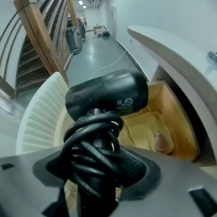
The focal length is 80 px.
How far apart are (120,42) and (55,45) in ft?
5.159

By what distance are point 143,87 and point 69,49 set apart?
6.438 ft

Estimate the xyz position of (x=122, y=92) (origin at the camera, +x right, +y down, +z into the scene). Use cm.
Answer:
(1.9, -2.1, 10.2)

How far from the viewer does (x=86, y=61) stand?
135.2cm

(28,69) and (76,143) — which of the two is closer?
(76,143)

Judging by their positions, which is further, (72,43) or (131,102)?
(72,43)

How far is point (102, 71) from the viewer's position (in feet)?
3.889

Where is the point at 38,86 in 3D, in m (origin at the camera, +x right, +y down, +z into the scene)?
(-1.280, -0.425, 0.989)

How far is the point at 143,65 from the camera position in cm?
101.0

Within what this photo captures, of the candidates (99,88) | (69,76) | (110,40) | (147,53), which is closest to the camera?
(99,88)

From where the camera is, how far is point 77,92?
0.336 feet

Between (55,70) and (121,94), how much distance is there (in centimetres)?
103.7

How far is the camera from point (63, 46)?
1.023m

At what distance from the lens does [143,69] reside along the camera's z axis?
3.415 feet

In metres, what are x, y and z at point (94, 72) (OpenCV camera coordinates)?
(-0.212, -0.616, 1.177)

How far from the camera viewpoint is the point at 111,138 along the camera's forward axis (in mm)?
89

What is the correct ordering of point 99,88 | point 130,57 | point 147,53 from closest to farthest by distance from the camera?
point 99,88 < point 147,53 < point 130,57

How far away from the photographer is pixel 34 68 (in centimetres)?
89.3

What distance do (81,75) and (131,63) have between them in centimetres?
94.7

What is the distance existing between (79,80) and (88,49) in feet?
4.038

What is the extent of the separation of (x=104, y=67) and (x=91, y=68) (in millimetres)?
243

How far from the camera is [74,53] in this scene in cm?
143.2

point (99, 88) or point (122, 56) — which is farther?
point (122, 56)
